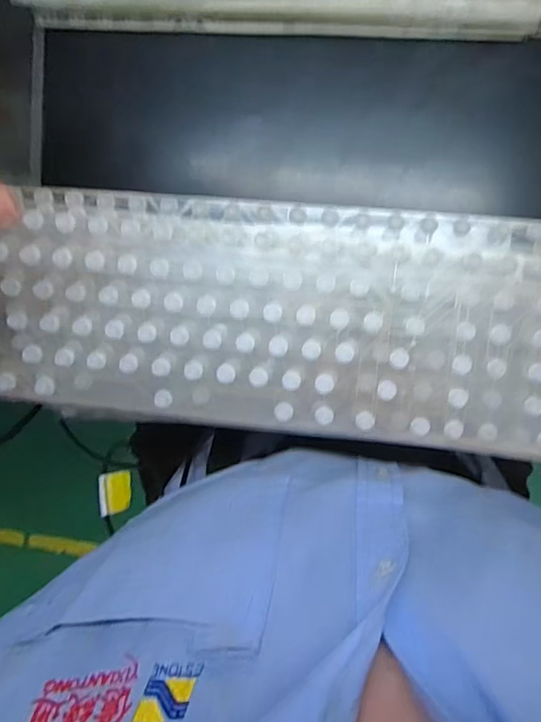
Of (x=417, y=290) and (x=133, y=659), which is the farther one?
(x=417, y=290)

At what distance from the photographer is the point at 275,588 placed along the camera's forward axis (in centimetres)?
23.9

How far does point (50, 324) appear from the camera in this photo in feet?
0.99

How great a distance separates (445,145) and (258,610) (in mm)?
291

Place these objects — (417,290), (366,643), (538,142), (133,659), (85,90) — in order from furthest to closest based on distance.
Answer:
(85,90) > (538,142) > (417,290) > (133,659) > (366,643)

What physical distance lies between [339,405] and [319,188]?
0.15 meters

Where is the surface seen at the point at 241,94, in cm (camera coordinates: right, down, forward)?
(-1.9, -18.4, 32.8)

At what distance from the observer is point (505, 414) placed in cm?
26.6

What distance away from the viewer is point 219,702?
0.620 feet

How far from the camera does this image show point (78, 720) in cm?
20.0

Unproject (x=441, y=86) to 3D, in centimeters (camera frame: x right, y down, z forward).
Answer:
(11.3, -18.2, 29.9)

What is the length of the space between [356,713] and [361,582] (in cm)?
5.9

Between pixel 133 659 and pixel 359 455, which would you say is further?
pixel 359 455

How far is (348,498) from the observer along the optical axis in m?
0.29

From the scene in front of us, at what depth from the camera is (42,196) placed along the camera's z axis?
11.99 inches

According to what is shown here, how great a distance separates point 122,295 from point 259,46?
193 millimetres

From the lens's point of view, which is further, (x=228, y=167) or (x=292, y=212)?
(x=228, y=167)

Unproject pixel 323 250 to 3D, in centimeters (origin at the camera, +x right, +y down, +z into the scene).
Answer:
(3.0, -6.3, 26.9)

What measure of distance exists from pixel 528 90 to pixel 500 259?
0.14 metres

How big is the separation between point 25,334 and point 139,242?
3.47 inches

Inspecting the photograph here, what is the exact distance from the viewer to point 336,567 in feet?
0.81

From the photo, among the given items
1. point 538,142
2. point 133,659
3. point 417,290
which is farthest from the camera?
point 538,142

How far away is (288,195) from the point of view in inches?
12.94
